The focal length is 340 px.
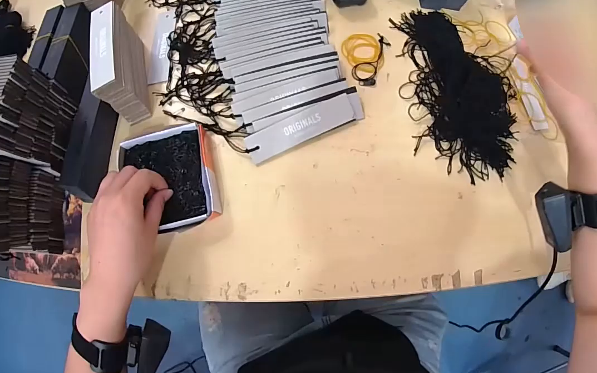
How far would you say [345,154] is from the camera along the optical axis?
1.246 ft

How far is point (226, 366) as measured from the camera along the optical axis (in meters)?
0.470

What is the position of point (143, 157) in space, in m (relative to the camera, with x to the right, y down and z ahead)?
(-0.176, -0.033, 0.358)

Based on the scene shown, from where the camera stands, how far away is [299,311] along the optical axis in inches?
21.06

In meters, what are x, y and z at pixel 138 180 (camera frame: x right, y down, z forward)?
(-0.151, -0.007, 0.297)

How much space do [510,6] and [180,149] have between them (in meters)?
0.554

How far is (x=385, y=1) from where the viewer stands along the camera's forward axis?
433mm

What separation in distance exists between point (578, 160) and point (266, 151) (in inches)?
12.59

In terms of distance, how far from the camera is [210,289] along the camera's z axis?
347 mm

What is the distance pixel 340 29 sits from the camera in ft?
1.376

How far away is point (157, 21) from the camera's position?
16.69 inches

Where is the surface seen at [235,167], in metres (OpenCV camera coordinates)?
(-0.070, -0.021, 0.376)

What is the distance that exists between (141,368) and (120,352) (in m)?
0.037

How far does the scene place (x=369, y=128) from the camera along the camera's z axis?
0.388m

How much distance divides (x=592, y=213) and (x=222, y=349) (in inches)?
20.42

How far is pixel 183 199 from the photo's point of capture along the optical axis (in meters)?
0.348
